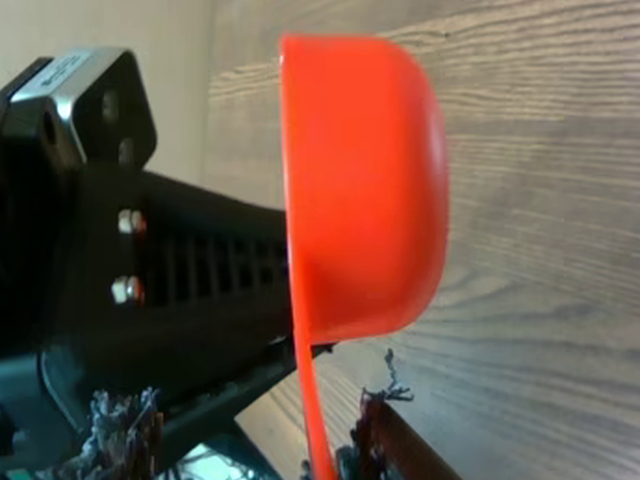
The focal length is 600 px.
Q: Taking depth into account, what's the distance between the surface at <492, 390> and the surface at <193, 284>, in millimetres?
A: 276 millimetres
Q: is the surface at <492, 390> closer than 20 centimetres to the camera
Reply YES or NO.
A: NO
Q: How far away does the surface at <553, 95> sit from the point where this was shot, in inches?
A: 13.0 inches
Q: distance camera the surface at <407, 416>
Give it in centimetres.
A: 44.2 centimetres
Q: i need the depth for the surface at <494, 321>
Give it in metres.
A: 0.369 metres
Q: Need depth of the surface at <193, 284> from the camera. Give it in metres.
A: 0.139 metres
